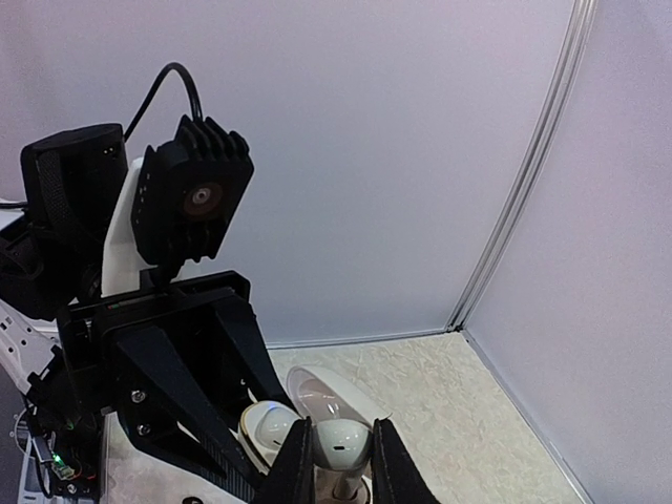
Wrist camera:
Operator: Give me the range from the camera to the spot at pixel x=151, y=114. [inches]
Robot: 15.6 inches
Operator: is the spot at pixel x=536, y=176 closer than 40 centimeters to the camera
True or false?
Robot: False
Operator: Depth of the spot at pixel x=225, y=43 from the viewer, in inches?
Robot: 15.0 inches
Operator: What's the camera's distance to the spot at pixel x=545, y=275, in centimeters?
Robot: 60.8 centimeters
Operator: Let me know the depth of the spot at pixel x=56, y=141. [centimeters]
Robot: 15.1 centimeters
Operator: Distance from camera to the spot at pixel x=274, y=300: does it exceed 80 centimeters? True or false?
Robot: False
